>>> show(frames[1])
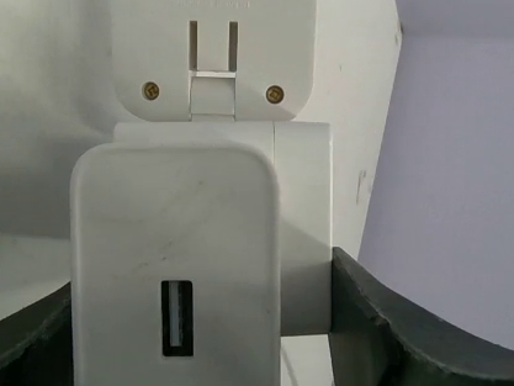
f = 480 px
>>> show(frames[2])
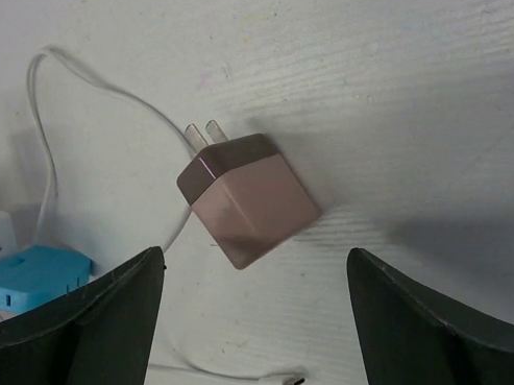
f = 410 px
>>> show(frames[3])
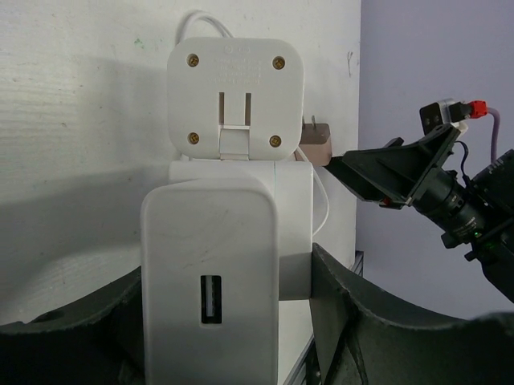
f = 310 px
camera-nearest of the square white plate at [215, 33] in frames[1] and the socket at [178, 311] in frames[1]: the socket
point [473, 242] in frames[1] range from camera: 71.0 cm
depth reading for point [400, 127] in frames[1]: 78.2 cm
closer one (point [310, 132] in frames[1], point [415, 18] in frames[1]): point [310, 132] in frames[1]
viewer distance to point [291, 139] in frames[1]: 13.0 cm
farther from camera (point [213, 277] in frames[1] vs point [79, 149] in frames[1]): point [79, 149] in frames[1]
